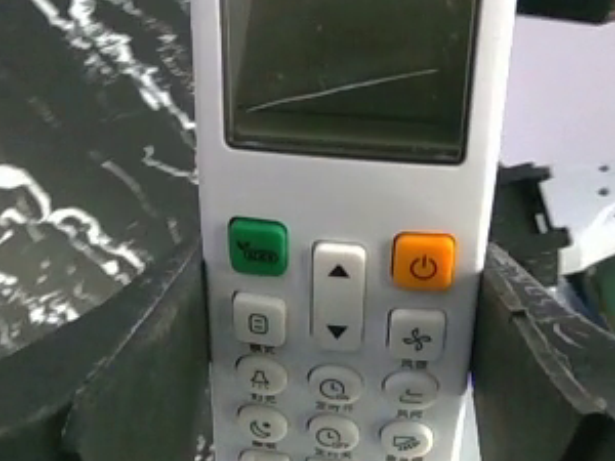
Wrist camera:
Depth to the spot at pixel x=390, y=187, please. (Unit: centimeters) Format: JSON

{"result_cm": 11.8}

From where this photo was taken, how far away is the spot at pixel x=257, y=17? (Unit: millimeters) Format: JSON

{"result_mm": 110}

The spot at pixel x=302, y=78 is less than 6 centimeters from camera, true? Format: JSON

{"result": false}

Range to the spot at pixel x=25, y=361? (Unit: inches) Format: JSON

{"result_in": 3.5}

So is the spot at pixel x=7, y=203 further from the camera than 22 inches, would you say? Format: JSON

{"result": false}

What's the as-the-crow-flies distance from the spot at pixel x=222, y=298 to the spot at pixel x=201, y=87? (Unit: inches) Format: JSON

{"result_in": 1.2}

